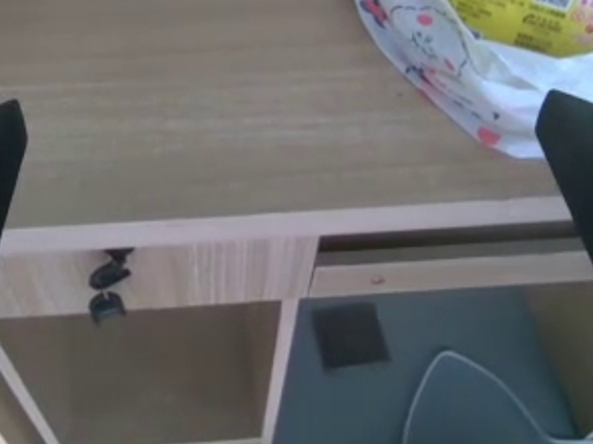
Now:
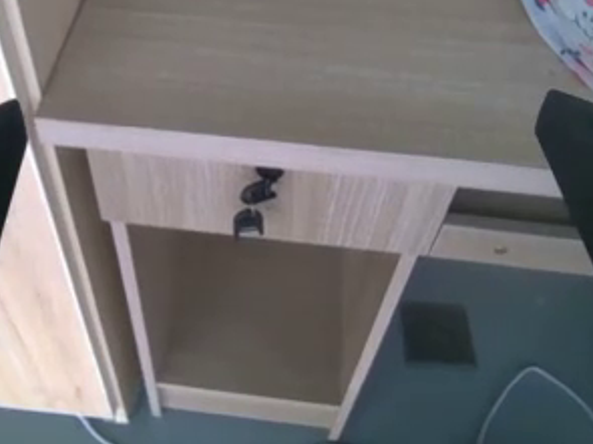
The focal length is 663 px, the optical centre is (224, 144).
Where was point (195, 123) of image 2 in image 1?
[23, 215]
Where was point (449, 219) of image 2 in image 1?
[321, 261]
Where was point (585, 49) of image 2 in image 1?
[427, 67]
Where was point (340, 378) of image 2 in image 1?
[257, 409]
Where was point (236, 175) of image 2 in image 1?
[83, 261]
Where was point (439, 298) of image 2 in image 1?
[347, 299]
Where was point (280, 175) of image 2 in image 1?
[130, 253]
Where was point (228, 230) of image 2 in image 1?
[88, 313]
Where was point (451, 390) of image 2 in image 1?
[371, 391]
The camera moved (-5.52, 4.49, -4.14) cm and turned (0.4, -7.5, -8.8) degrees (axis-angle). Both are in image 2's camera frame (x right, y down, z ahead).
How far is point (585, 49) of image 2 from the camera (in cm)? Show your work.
Match in image 1: (427, 67)
Lens distortion: small
Without the rotation = (427, 67) rotated by (-0.4, 7.5, 8.8) degrees = (536, 108)
Disparity in y = 108 - 49 = 59 px
Pixels from centre = 108 - 144 = -36 px
Depth = (focal length · move down - pixels from centre · move ahead) / disparity = (663 · 4.49 - (-36) · (-4.14)) / 59 = (2976.87 - 149.04) / 59 = 2827.83 / 59 = 47.9 cm
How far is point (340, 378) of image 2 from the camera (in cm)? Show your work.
Match in image 1: (257, 409)
Lens distortion: small
Without the rotation = (257, 409) rotated by (-0.4, 7.5, 8.8) degrees = (303, 426)
Disparity in y = 426 - 378 = 48 px
Pixels from centre = 426 - 144 = 282 px
Depth = (focal length · move down - pixels from centre · move ahead) / disparity = (663 · 4.49 - 282 · (-4.14)) / 48 = (2976.87 - (-1167.48)) / 48 = 4144.35 / 48 = 86.3 cm
